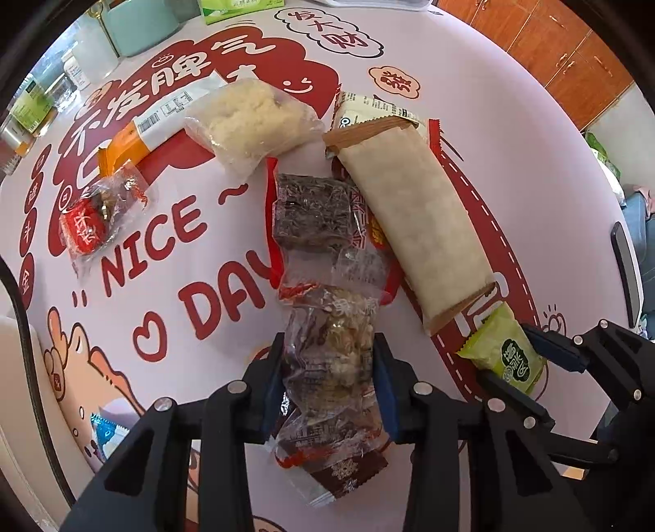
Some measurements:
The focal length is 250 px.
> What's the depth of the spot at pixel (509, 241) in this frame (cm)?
15.1cm
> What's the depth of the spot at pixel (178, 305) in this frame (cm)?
12.8cm
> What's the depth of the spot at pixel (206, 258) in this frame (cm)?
13.4cm
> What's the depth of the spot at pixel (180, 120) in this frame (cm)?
13.9cm
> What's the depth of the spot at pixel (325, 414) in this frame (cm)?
9.8cm
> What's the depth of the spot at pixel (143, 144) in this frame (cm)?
13.5cm
